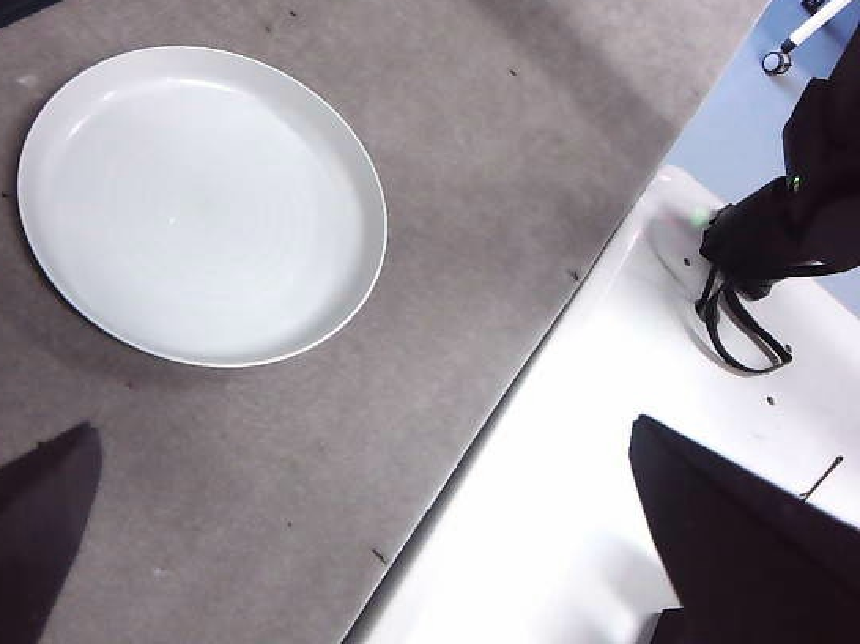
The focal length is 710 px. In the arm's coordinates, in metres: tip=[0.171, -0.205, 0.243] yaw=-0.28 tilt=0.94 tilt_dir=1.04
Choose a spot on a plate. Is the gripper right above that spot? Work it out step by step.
Plate: pixel (202, 203)
Going straight down, the gripper lands at: (201, 597)
Offset right in the image ≈ -0.024 m
Offset up in the image ≈ 0.188 m
Image right, in the arm's axes = (cos(yaw), sin(yaw)) = (cos(-0.28), sin(-0.28)) = (0.961, -0.276)
Image up, in the arm's axes = (-sin(yaw), cos(yaw)) = (0.276, 0.961)
Move = offset right × image right + offset up × image up = -0.024 × (0.961, -0.276) + 0.188 × (0.276, 0.961) = (0.029, 0.187) m
Goal = tip + move = (0.171, -0.205) + (0.029, 0.187) = (0.200, -0.018) m
Length of the move = √(0.029² + 0.187²) = 0.189 m
Lined up (within 0.02 m)? 0.189 ≥ 0.02, so no
